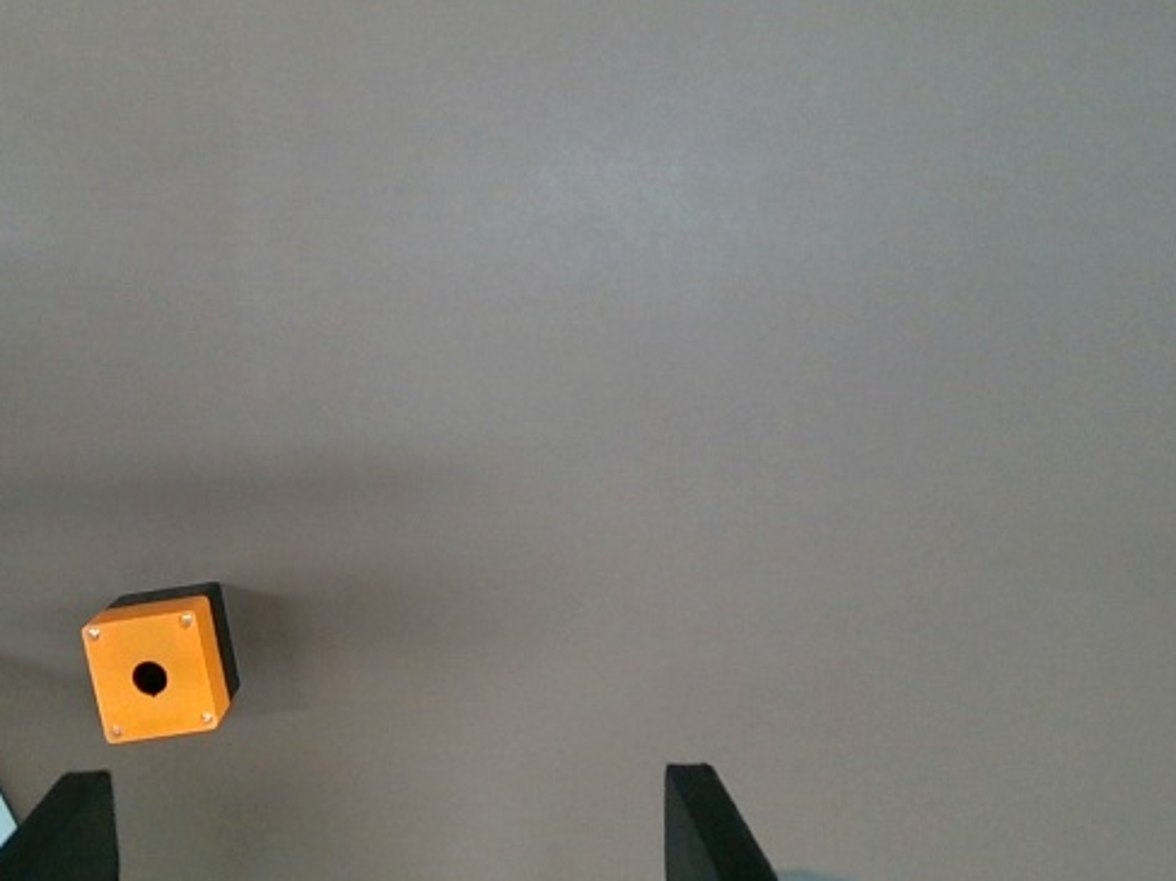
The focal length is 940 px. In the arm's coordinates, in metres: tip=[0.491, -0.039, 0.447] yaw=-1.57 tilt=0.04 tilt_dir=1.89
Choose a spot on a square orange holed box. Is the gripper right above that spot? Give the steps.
Square orange holed box: at (160, 648)
Going straight down, the gripper lands at: (455, 443)
Error right in the image ≈ -0.180 m
Error up in the image ≈ -0.117 m
Image right, in the arm's axes = (cos(yaw), sin(yaw)) = (cos(-1.57), sin(-1.57)) = (0.001, -1.000)
Image up, in the arm's axes = (-sin(yaw), cos(yaw)) = (1.000, 0.001)
Move = error right × image right + error up × image up = -0.180 × (0.001, -1.000) + (-0.117) × (1.000, 0.001) = (-0.117, 0.180) m
Target = tip + move = (0.491, -0.039) + (-0.117, 0.180) = (0.374, 0.141) m
Distance to move = √((-0.117)² + 0.180²) = 0.215 m
Lined up (within 0.02 m)? 0.215 ≥ 0.02, so no
